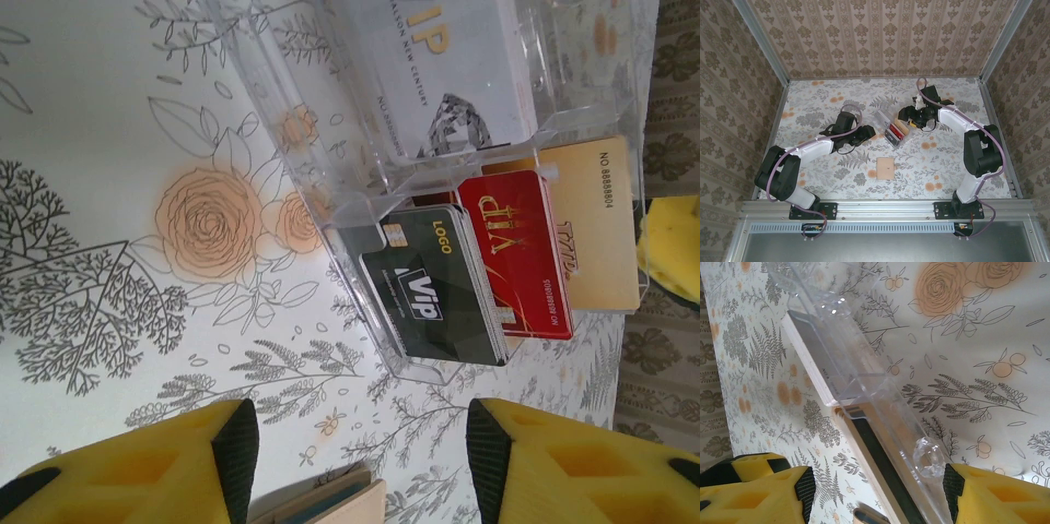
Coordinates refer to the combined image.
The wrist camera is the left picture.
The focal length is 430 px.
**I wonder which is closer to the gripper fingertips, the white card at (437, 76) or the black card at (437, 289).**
the black card

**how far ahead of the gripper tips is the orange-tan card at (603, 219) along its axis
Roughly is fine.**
10 cm

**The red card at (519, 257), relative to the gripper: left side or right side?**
right

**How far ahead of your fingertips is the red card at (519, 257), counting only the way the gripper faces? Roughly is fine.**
10 cm

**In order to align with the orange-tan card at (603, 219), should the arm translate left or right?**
right

